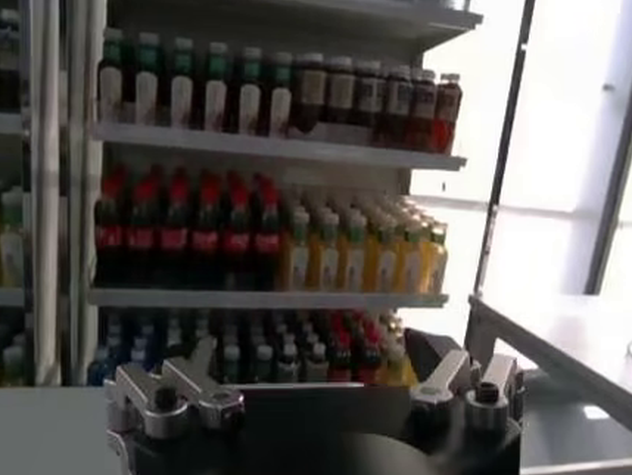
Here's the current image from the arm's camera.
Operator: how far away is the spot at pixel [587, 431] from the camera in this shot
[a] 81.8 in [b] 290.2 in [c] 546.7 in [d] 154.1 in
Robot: [a]
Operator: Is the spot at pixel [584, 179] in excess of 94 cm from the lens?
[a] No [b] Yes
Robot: [b]
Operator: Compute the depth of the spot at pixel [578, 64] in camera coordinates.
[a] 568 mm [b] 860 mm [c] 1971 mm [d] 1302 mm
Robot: [c]
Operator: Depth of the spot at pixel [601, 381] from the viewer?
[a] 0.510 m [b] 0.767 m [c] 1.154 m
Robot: [b]
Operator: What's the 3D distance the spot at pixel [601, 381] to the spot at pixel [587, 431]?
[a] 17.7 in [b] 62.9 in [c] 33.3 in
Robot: [b]
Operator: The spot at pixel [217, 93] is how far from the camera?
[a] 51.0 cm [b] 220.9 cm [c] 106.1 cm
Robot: [c]
